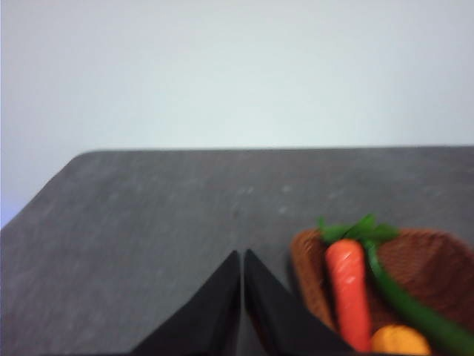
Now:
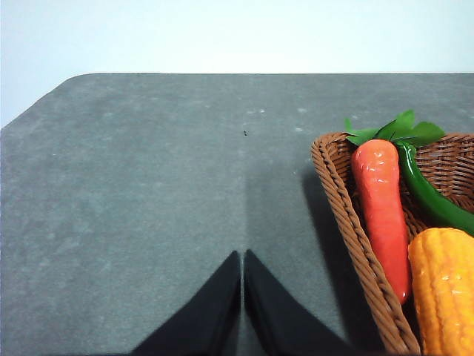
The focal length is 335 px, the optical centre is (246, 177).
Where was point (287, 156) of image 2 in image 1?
[273, 239]
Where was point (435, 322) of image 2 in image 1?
out of view
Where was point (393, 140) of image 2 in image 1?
[359, 238]
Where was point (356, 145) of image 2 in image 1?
[328, 243]
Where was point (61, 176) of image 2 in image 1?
[74, 265]
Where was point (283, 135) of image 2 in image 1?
[269, 216]
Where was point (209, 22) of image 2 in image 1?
[203, 107]
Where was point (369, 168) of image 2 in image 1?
[337, 268]
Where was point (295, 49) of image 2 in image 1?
[280, 128]
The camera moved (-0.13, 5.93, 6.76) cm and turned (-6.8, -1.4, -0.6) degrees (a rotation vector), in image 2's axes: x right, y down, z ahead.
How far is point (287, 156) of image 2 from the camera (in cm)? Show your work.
Match in image 1: (273, 239)
Lens distortion: small
Without the rotation = (273, 239) rotated by (6.8, 1.4, 0.6) degrees = (280, 199)
Disparity in y = 199 − 156 = 43 px
Pixels from centre = 199 − 177 = 22 px
Depth = (focal length × move down − pixels from centre × move ahead) / disparity = (335 × 5.93 − 22 × 6.76) / 43 = (1986.55 − 148.72) / 43 = 1837.83 / 43 = 42.7 cm
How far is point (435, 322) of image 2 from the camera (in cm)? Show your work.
Match in image 1: out of view, so can't triangulate
Depth ≈ 18.3 cm
